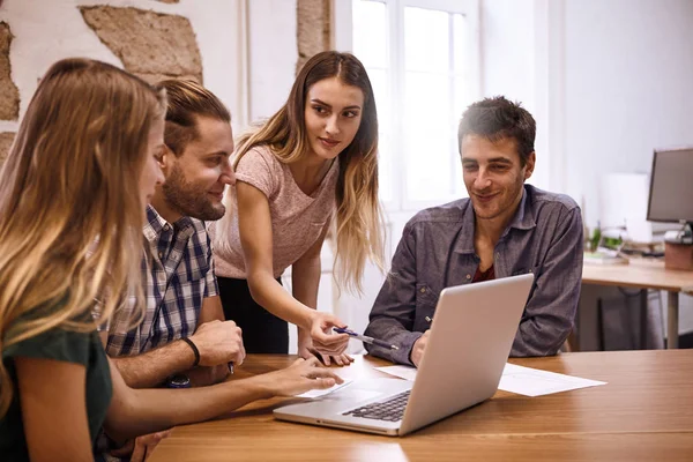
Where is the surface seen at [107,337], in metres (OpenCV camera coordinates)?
(-0.48, 0.22, 1.72)

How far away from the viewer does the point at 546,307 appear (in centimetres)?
211

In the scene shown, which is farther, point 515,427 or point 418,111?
point 418,111

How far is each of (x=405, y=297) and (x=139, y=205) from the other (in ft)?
3.65

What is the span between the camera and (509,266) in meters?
2.24

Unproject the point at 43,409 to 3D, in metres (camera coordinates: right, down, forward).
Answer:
(-0.40, 0.24, 1.13)

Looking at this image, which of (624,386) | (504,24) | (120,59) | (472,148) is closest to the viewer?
(624,386)

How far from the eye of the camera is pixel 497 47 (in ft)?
16.8

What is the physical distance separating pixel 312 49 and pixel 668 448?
9.87ft

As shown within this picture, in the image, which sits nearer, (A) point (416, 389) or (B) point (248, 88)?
(A) point (416, 389)

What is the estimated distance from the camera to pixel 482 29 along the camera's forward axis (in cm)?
513

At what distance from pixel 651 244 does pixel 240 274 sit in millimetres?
2947

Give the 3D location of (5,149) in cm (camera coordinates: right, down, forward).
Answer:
(-127, -30, 317)

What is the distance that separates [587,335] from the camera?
4.77m

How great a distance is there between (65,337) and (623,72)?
4870 mm

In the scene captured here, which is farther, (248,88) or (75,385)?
(248,88)

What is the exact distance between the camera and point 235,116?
368 centimetres

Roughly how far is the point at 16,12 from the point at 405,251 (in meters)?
1.83

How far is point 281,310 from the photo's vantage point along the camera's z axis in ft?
6.81

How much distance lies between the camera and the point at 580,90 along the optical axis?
16.8 ft

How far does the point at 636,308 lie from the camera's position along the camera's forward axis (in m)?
5.06

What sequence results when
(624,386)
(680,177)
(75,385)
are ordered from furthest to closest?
1. (680,177)
2. (624,386)
3. (75,385)

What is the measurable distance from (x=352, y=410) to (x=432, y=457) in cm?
25
